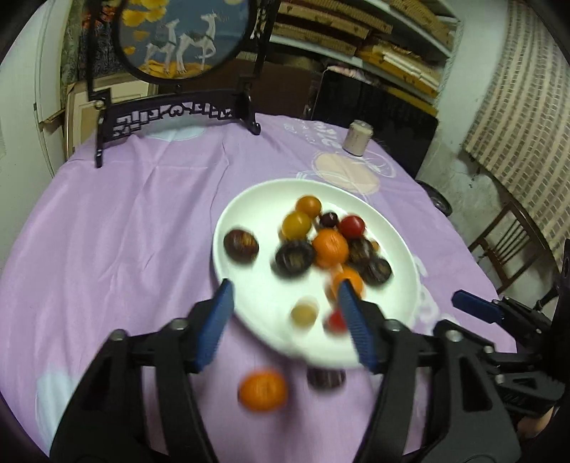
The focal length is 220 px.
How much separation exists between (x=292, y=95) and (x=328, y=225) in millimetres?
1067

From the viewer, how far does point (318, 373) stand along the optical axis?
0.510 feet

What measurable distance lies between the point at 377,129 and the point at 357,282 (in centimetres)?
130.4

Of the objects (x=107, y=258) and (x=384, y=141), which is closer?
(x=107, y=258)

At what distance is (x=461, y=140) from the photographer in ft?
3.646

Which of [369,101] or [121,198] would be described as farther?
[369,101]

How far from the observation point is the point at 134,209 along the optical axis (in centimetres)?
24.3

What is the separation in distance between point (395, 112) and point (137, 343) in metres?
1.538

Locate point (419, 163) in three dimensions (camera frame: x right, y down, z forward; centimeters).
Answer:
(105.3, -49.4, 143.6)

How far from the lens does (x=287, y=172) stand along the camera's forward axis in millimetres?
402

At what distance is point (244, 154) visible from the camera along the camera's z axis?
41.4 cm

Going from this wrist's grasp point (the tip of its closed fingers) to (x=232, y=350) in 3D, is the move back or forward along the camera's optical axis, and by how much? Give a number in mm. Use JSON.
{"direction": "forward", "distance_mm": 41}

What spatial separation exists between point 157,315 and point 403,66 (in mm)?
1617

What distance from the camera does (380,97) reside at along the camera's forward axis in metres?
1.061

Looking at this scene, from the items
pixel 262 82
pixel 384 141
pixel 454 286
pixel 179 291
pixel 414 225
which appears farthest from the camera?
pixel 384 141

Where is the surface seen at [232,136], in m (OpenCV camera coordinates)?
(-0.122, -0.207, 0.467)

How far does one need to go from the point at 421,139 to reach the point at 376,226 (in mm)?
1463

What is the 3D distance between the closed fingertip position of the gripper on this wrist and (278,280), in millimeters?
102

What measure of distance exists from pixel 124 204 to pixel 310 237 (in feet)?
0.880

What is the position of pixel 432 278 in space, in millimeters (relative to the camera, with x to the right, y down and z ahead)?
(241, 86, 292)

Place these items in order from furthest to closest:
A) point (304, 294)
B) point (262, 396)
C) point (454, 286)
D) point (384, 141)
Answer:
1. point (384, 141)
2. point (454, 286)
3. point (304, 294)
4. point (262, 396)

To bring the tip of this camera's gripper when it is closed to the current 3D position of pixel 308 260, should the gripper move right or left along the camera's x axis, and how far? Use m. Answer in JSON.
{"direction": "right", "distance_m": 0.025}

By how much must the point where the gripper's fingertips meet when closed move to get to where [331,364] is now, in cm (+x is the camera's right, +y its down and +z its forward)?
(3.8, 7.8, 1.9)

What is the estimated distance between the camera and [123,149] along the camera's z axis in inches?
13.47

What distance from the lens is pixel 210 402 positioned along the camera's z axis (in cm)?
12.9

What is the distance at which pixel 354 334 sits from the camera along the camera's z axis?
0.286ft

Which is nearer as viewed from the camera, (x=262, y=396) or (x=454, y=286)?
(x=262, y=396)
